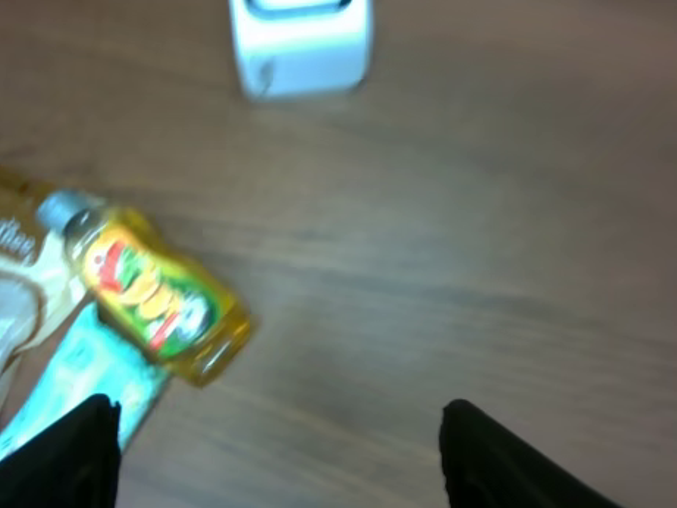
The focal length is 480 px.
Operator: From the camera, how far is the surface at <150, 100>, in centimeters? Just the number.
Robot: 35.4
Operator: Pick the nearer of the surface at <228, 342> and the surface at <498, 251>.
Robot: surface at <228, 342>
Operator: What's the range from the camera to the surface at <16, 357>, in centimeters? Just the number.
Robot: 31.1
